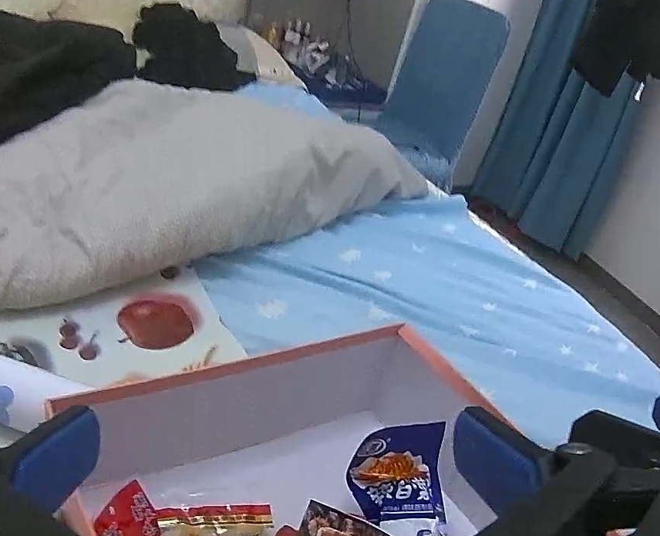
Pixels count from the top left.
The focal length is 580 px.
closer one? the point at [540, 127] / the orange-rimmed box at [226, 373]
It's the orange-rimmed box at [226, 373].

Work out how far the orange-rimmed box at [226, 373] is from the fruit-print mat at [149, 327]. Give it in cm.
The distance is about 20.1cm.

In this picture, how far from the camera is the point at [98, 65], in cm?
Its depth is about 83.1cm.

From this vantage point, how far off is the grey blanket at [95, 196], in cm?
I'd say 64.9cm.

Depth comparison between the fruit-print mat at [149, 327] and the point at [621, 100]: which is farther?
The point at [621, 100], by depth.

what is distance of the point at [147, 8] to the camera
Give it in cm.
Its depth is about 145.1cm.

